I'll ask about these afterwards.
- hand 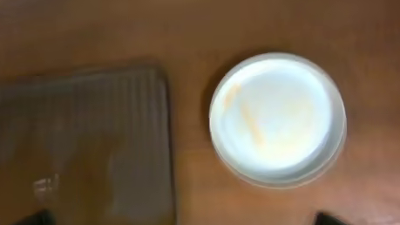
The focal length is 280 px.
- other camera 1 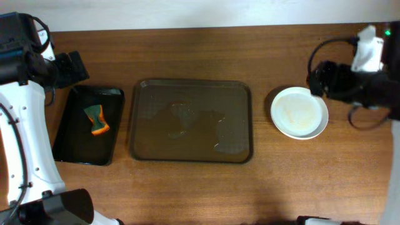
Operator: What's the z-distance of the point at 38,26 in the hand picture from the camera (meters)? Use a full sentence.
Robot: The camera's distance to the point at 38,26 in the hand picture comes out to 0.568 meters.
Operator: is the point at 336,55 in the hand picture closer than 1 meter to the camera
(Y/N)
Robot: Y
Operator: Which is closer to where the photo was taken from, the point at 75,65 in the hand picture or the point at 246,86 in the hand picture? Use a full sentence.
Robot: Depth-wise, of the point at 75,65 in the hand picture and the point at 246,86 in the hand picture, the nearer is the point at 246,86 in the hand picture.
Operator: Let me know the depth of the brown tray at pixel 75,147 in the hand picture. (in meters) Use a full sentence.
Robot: The camera sees the brown tray at pixel 75,147 in the hand picture at a depth of 0.504 meters.
